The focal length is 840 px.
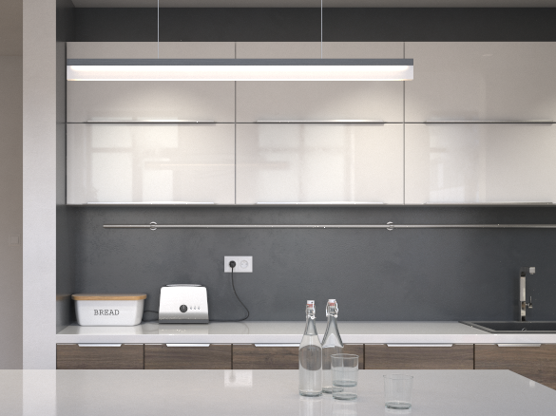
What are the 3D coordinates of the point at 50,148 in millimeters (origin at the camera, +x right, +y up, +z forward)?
(-1030, 271, 3762)

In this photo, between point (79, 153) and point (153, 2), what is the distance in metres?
0.90

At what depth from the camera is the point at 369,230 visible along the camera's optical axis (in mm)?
4489

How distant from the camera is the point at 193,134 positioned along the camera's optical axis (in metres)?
4.10

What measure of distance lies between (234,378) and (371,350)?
4.45 feet

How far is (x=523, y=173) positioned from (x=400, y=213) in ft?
2.10

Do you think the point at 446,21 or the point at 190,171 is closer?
the point at 190,171

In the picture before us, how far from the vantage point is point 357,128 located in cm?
418

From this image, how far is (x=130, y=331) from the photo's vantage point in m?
3.87

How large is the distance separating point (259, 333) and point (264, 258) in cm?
66

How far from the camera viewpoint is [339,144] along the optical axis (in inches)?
164

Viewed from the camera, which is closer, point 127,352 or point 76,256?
point 127,352

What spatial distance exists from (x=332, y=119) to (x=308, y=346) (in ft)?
6.58

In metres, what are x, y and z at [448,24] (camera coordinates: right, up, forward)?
(0.89, 0.96, 4.56)

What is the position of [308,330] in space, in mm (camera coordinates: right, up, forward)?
(84, -342, 2363)

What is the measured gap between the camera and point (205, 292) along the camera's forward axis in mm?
4225

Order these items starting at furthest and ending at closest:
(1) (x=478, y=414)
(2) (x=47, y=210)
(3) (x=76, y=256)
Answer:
(3) (x=76, y=256) → (2) (x=47, y=210) → (1) (x=478, y=414)

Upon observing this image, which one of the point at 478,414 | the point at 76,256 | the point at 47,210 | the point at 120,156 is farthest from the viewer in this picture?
the point at 76,256

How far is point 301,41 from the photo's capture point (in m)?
4.49

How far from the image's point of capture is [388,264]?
4493 mm

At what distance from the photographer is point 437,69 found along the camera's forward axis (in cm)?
422

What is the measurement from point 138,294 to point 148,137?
0.80 meters

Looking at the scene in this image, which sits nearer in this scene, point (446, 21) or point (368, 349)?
point (368, 349)
